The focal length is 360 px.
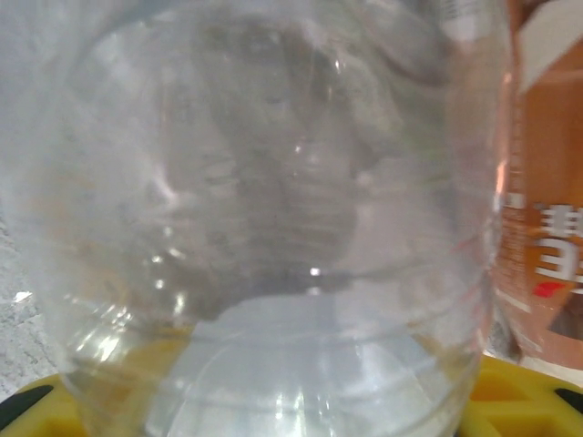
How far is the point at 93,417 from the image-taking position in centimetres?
5.8

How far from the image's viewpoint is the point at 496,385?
0.221 ft

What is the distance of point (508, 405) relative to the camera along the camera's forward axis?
0.189 ft

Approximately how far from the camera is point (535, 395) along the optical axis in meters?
0.06

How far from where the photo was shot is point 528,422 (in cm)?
5.7

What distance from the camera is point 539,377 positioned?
0.214 ft

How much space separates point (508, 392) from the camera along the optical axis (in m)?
0.06

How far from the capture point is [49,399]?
0.197 feet
